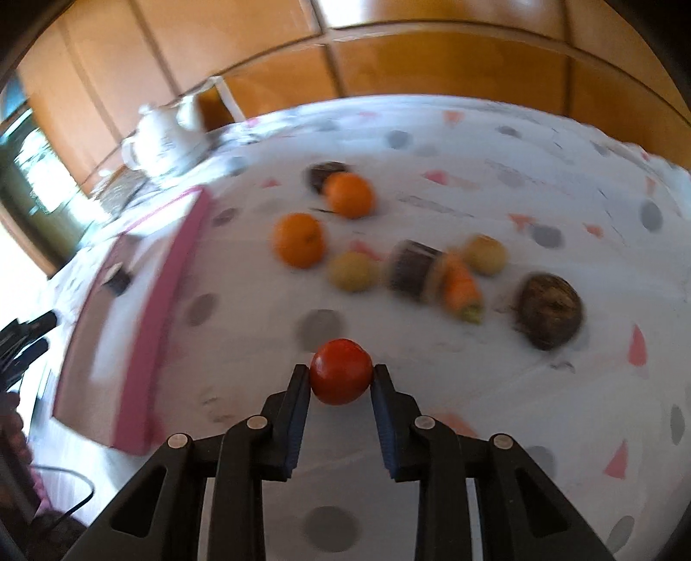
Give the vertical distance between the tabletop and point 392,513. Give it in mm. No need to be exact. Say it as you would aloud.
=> zero millimetres
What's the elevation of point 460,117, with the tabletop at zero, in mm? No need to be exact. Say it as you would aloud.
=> thirty-six millimetres
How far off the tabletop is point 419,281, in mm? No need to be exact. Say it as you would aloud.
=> nineteen millimetres
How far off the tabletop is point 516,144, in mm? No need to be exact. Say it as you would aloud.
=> nineteen millimetres
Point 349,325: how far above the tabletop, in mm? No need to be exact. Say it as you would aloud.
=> zero millimetres
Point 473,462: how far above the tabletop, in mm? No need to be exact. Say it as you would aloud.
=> fifty millimetres
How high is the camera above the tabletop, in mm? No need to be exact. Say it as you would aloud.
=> one hundred thirty-five millimetres
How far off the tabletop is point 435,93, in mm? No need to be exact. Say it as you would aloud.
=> thirty-eight millimetres
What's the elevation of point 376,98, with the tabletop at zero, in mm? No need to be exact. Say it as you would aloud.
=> thirty-two millimetres
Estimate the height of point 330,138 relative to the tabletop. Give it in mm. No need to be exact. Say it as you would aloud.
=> fifteen millimetres
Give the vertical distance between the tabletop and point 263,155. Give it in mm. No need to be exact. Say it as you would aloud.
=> sixteen millimetres
